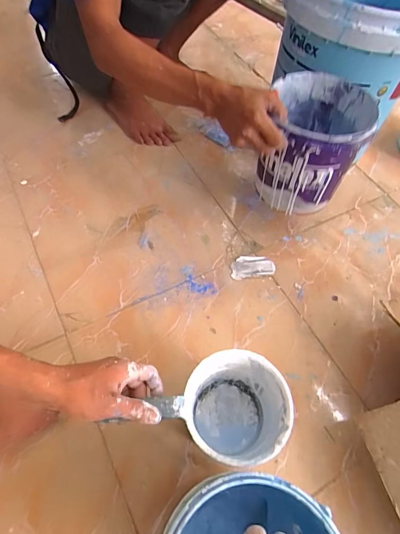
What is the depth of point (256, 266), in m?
0.688
